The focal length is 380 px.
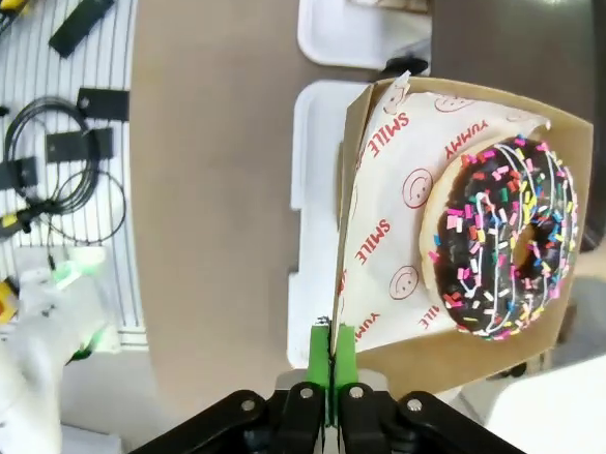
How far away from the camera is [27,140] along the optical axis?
597 mm

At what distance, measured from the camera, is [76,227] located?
65.8 centimetres

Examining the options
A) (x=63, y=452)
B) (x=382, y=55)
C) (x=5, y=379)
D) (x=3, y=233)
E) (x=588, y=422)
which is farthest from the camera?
(x=63, y=452)

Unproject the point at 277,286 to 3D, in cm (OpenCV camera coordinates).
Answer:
(-4.1, 9.4, 58.1)

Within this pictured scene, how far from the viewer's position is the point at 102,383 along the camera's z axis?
60.15 inches

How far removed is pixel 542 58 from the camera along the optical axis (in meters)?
0.315

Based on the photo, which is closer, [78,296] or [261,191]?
[261,191]

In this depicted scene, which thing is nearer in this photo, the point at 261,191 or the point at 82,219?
the point at 261,191

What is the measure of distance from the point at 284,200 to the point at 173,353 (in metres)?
0.323

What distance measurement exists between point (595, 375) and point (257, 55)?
1195 millimetres

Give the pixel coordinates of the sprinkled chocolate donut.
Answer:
(508, 239)

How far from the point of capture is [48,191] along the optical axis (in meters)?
0.629

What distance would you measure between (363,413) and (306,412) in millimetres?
16

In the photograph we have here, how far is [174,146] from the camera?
514 millimetres

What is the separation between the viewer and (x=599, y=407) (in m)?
0.864

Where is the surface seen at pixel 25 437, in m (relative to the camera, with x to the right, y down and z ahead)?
(-0.375, 0.275, 0.340)

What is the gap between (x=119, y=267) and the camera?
0.691 meters

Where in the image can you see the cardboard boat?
(572, 152)

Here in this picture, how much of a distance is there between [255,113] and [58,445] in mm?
580
